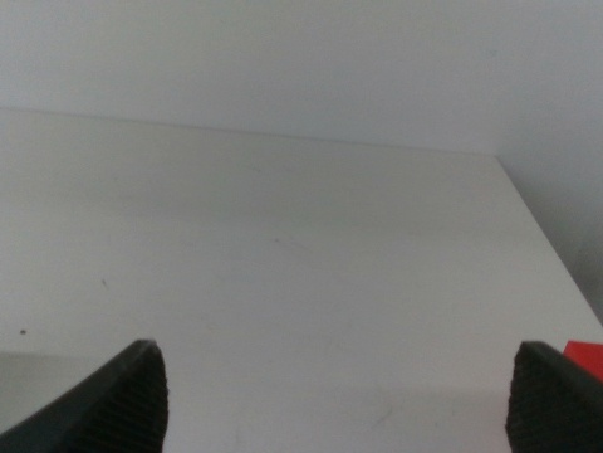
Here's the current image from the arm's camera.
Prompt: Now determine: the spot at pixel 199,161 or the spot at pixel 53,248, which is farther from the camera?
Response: the spot at pixel 199,161

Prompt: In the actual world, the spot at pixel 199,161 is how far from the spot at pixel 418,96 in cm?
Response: 24.6 centimeters

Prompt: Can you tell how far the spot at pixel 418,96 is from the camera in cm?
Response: 61.4 centimeters

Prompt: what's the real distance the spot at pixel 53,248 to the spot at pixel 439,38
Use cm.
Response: 41.6 centimeters

